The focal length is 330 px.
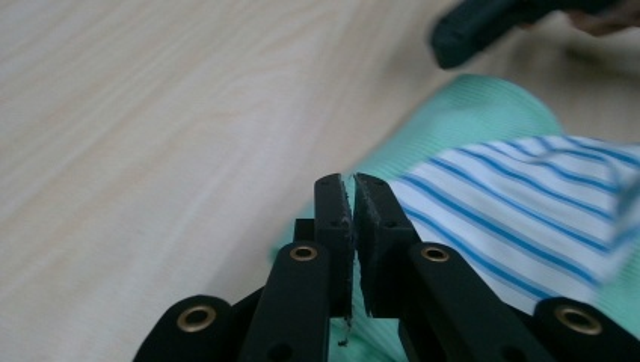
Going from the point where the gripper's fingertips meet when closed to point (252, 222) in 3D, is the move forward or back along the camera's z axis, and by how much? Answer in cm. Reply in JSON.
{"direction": "forward", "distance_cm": 3.8}

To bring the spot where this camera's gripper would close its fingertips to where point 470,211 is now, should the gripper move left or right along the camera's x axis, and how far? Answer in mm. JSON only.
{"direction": "right", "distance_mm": 47}

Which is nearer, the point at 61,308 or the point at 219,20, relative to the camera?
the point at 61,308

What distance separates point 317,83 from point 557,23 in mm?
208

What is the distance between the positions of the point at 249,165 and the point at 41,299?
9.9 cm

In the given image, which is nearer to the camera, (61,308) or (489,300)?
(489,300)

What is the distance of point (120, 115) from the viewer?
0.556ft

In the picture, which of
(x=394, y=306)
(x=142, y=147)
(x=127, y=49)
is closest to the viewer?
(x=394, y=306)

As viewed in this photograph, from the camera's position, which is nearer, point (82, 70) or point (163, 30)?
point (82, 70)

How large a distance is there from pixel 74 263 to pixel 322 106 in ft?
0.456

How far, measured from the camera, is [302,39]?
0.212 m

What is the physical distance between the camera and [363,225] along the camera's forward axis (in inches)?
3.37

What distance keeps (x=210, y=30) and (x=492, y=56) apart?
192mm

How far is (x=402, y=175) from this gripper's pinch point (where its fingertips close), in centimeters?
3.6

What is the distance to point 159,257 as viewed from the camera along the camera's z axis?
0.139 metres

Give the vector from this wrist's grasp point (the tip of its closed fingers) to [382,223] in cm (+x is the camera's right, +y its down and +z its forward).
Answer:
(0.5, 0.3, -3.7)

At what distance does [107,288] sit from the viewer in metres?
0.131

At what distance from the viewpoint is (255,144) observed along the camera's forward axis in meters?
0.171

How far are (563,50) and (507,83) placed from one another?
120mm

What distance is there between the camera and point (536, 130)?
6.43 inches

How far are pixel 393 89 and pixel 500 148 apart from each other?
7.4cm

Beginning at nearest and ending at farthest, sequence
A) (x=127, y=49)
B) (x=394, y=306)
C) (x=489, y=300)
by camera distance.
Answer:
(x=489, y=300) < (x=394, y=306) < (x=127, y=49)

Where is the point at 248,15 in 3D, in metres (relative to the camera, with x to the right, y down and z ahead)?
(-0.048, -0.110, 0.217)

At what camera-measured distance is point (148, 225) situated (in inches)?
5.71

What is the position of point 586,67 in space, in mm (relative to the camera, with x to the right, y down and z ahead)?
(192, -83, 235)

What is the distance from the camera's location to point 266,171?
0.539ft

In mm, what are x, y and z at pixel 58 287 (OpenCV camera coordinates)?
(-104, 42, 129)
